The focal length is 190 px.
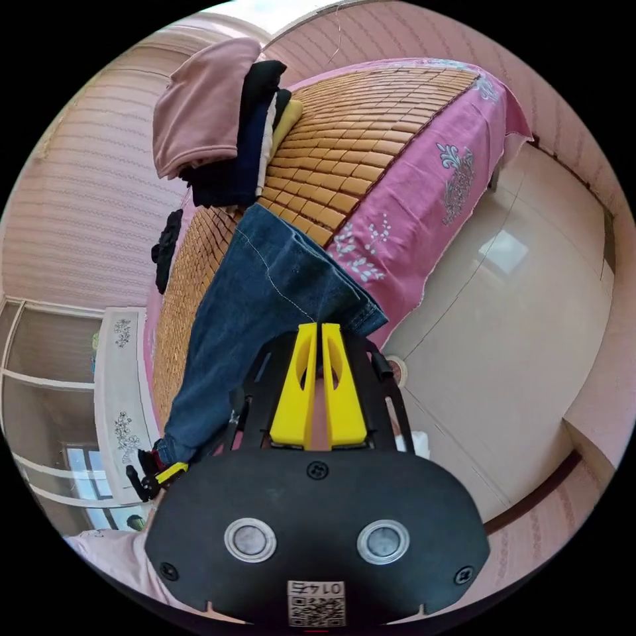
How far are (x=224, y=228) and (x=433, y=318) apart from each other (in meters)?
0.680

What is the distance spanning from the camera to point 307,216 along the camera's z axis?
22.5 centimetres

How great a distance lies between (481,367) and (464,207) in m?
0.486

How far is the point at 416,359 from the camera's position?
594 mm

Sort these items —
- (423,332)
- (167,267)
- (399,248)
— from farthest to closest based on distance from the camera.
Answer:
(167,267) > (423,332) > (399,248)

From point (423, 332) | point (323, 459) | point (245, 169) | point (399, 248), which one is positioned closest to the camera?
point (323, 459)

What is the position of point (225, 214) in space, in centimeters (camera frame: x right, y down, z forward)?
(-25.0, -29.1, 40.6)

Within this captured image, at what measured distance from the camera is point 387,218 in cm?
18.2

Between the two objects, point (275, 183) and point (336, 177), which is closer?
point (336, 177)

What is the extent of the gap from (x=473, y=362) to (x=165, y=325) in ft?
4.258

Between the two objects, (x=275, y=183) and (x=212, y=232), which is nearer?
(x=275, y=183)

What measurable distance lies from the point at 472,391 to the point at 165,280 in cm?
149.8

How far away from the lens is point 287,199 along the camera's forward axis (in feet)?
0.837

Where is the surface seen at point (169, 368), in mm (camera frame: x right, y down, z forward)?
(-645, 186, 629)

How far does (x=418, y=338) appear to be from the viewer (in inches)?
23.43

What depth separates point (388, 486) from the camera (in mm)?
38

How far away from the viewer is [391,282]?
0.736ft

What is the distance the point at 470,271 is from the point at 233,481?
740mm

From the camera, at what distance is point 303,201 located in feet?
0.765

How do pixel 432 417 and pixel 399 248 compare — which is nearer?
pixel 399 248

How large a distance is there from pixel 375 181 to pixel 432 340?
1.813 feet

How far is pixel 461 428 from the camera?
0.470 m

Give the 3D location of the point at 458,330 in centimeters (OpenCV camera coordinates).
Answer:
(45.6, 1.9, 51.4)
